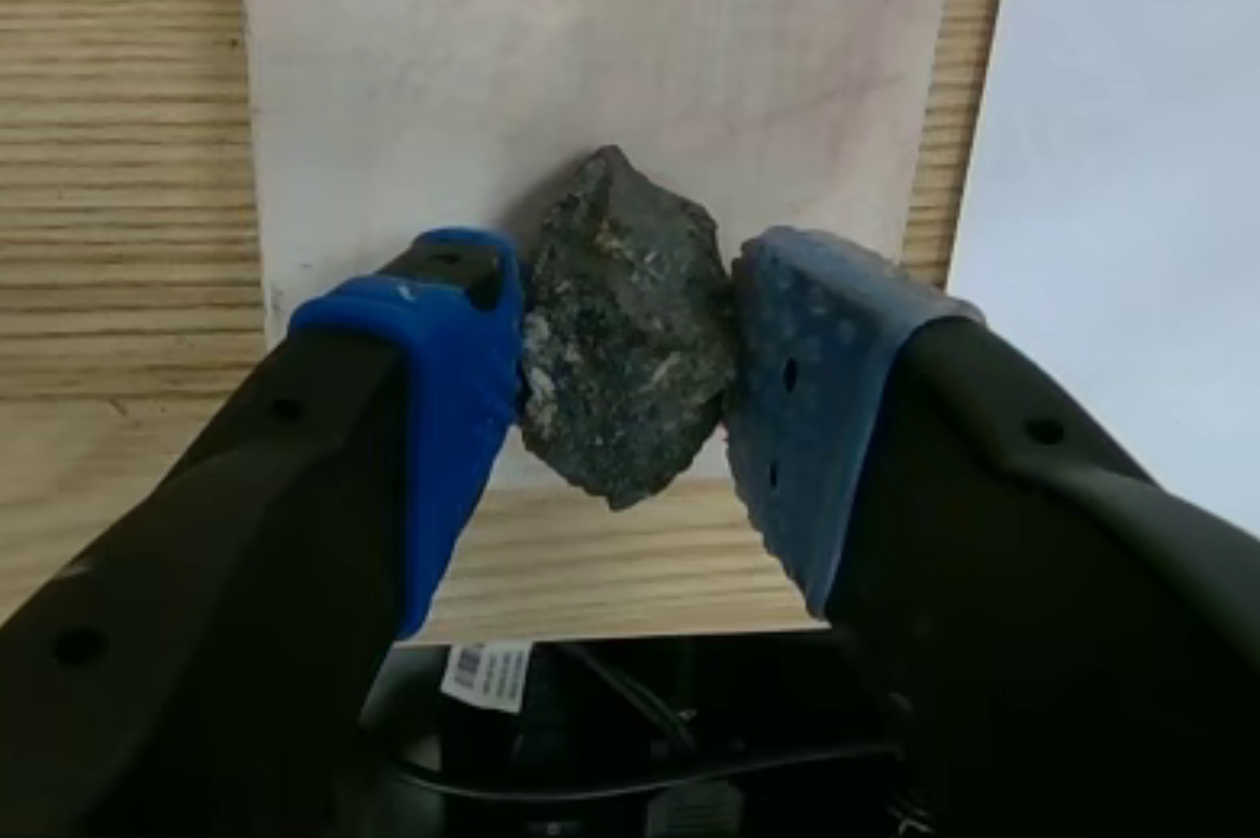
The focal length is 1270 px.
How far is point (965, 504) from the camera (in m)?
0.10
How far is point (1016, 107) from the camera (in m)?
0.13
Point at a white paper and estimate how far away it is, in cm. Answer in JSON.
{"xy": [1232, 227], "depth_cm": 13.7}
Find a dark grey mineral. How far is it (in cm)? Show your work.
Location: (633, 307)
Edges: (526, 328), (733, 328)
Size in the image = 733 - 526 = 207 px
Physical size: about 2.1 cm
Distance = focal length * physical size / size in the image = 1270 * 2.1 / 207 = 12.9 cm
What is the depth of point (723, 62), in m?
0.11
